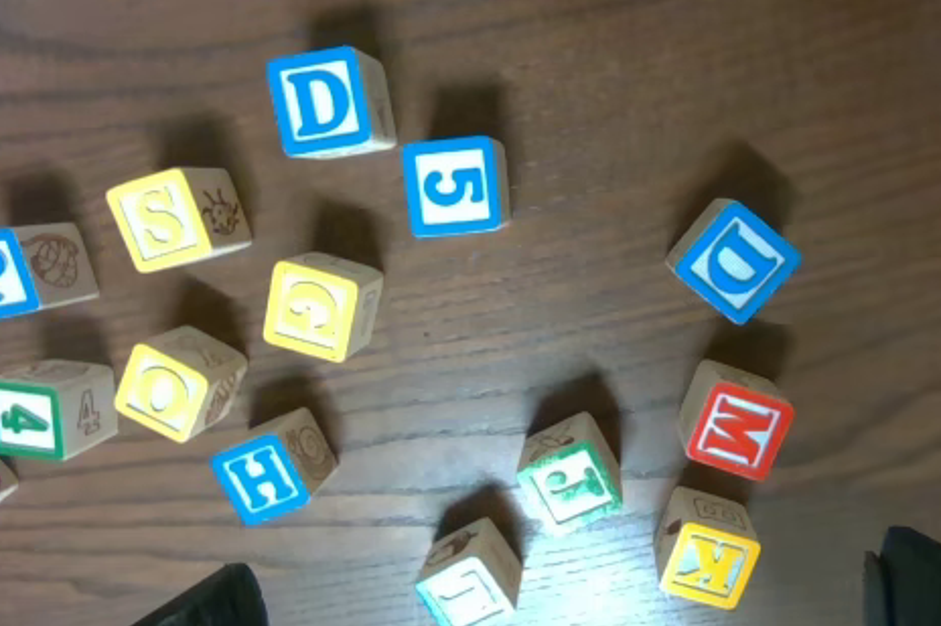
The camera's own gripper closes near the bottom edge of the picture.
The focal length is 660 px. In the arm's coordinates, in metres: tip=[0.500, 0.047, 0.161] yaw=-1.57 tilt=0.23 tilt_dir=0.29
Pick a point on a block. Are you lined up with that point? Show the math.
Block: at (731, 258)
Where the gripper would land: (577, 361)
Offset right in the picture ≈ 0.050 m
Offset up in the picture ≈ 0.042 m
Picture right, in the arm's axes = (cos(yaw), sin(yaw)) = (cos(-1.57), sin(-1.57)) = (0.001, -1.000)
Picture up, in the arm's axes = (-sin(yaw), cos(yaw)) = (1.000, 0.001)
Move = offset right * picture right + offset up * picture up = 0.050 * (0.001, -1.000) + 0.042 * (1.000, 0.001) = (0.042, -0.050) m
Goal = tip + move = (0.500, 0.047) + (0.042, -0.050) = (0.542, -0.003) m
Distance to move = sqrt(0.042^2 + (-0.050)^2) = 0.065 m
Lined up (within 0.02 m)? 0.065 >= 0.02, so no
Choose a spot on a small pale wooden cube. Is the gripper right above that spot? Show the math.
Small pale wooden cube: at (469, 576)
Where the gripper would land: (577, 361)
Offset right in the picture ≈ -0.039 m
Offset up in the picture ≈ -0.080 m
Picture right, in the arm's axes = (cos(yaw), sin(yaw)) = (cos(-1.57), sin(-1.57)) = (0.001, -1.000)
Picture up, in the arm's axes = (-sin(yaw), cos(yaw)) = (1.000, 0.001)
Move = offset right * picture right + offset up * picture up = -0.039 * (0.001, -1.000) + (-0.080) * (1.000, 0.001) = (-0.080, 0.039) m
Goal = tip + move = (0.500, 0.047) + (-0.080, 0.039) = (0.420, 0.086) m
Distance to move = sqrt((-0.080)^2 + 0.039^2) = 0.089 m
Lined up (within 0.02 m)? 0.089 >= 0.02, so no
